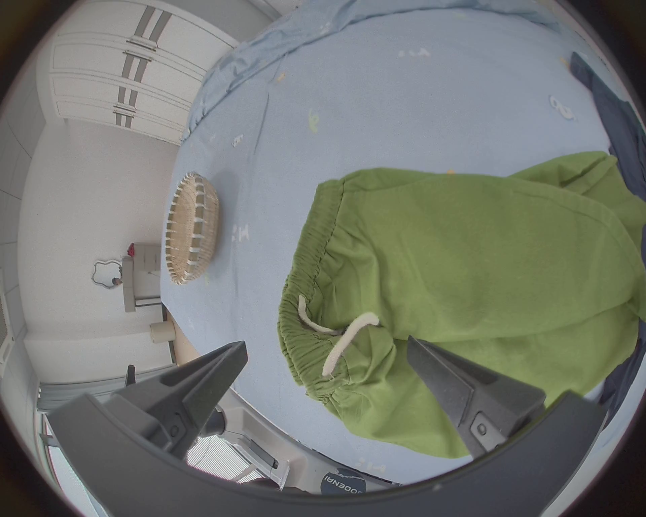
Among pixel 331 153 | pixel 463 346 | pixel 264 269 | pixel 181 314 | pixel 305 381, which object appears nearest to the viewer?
pixel 305 381

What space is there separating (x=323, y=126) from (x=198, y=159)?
0.561m

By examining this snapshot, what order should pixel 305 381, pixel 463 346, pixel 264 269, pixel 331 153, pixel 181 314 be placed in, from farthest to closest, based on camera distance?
pixel 181 314, pixel 264 269, pixel 331 153, pixel 463 346, pixel 305 381

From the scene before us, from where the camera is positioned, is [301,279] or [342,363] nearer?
[342,363]

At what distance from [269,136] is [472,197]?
1.113 feet

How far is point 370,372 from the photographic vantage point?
11.1 cm

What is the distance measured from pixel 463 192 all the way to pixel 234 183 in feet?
1.316

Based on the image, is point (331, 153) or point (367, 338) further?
point (331, 153)

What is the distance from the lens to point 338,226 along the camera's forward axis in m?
0.176

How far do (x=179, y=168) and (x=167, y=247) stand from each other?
607 millimetres

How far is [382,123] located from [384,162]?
0.195 feet

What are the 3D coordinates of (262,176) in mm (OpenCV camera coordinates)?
(-108, -149, 289)

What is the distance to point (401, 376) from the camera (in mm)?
118

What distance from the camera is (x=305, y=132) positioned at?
24.1 cm

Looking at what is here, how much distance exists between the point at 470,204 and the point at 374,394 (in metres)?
0.175

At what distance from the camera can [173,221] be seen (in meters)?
0.420

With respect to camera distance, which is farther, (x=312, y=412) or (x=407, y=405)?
(x=312, y=412)

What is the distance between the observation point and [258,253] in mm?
287

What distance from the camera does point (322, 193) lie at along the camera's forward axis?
179 millimetres

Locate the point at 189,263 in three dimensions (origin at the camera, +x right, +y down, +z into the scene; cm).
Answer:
(-25.2, 0.8, 28.1)

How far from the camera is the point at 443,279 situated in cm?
12.1

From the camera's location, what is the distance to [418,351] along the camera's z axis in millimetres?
77

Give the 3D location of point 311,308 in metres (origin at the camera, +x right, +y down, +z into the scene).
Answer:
(-0.010, 0.045, 0.158)
